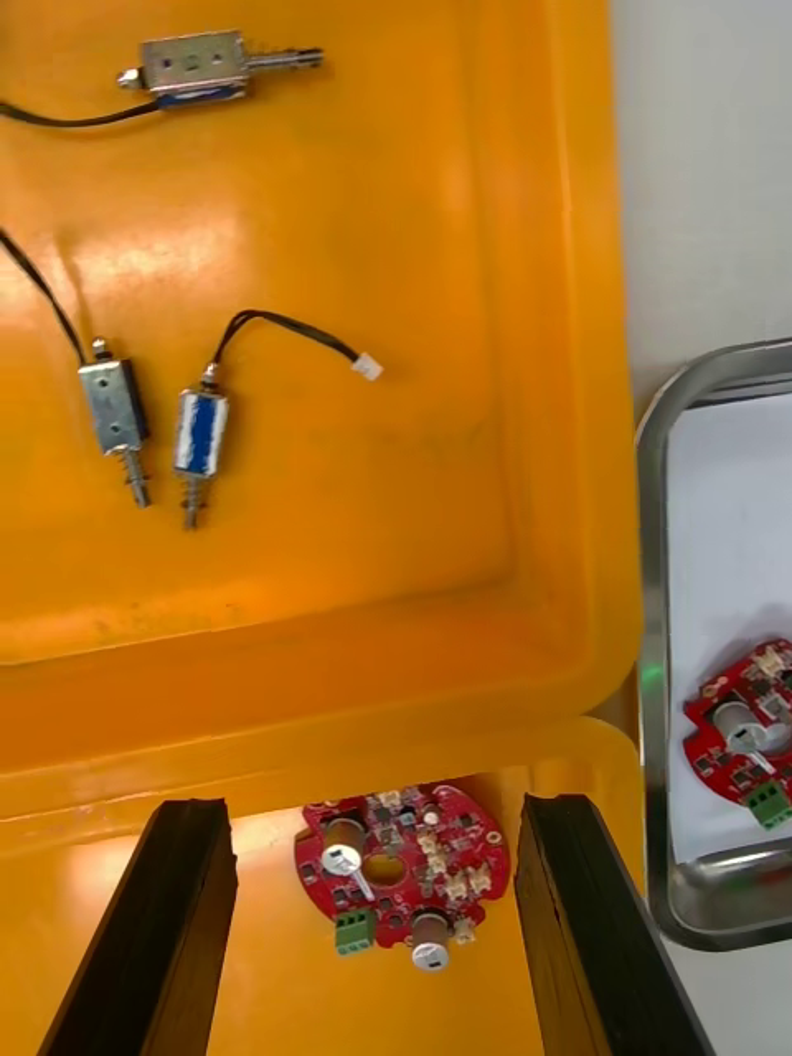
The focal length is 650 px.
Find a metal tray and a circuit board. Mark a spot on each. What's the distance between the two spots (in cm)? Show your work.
Metal tray: pixel (741, 896), depth ≈ 28.7 cm
Circuit board: pixel (444, 848), depth ≈ 26.8 cm
Gap in the image plane ≈ 13.9 cm
Depth gap = 28.7 - 26.8 = 1.9 cm
Distance = sqrt(gap in the image plane^2 + depth gap^2) = sqrt(13.9^2 + 1.9^2) = 14.0 cm
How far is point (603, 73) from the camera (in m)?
0.154
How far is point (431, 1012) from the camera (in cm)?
31.0
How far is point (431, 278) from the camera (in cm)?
22.5
